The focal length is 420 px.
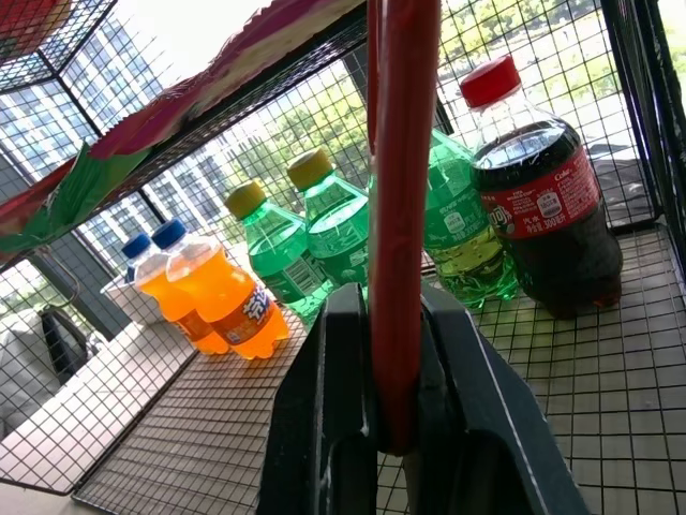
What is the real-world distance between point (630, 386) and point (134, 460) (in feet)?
1.346

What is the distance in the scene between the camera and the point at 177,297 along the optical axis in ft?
1.493

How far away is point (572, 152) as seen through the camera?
22.3 centimetres

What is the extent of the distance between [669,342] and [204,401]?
38.3 centimetres

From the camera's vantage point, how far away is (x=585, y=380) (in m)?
0.226

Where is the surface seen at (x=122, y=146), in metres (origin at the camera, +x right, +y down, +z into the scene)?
(-0.079, -0.040, 0.154)

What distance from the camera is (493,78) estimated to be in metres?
0.223

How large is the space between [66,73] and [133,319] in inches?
15.97

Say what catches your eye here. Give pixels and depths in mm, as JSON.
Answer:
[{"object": "opener", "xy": [402, 215], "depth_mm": 58}]

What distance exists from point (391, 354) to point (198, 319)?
0.437m

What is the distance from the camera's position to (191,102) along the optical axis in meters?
0.146

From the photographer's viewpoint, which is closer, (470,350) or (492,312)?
(470,350)

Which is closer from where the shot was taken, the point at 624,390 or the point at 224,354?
the point at 624,390

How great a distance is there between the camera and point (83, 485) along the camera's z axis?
0.409m

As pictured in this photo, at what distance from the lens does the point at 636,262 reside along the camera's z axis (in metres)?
0.274

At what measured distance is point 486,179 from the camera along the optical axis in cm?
24.2

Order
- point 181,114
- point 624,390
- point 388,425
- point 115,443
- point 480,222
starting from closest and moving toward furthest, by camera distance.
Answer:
point 388,425 < point 181,114 < point 624,390 < point 480,222 < point 115,443

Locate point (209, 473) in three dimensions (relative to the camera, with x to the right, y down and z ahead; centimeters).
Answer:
(-10.0, 16.9, 32.5)
